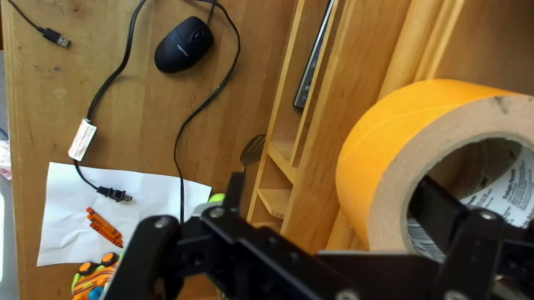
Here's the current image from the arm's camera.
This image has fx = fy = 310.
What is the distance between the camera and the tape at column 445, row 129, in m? approx. 0.133 m
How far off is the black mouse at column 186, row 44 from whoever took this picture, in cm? approx. 48.8 cm
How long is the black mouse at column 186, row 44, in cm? approx. 10.7 cm
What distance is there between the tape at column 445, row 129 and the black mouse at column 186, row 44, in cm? approx. 44.3 cm
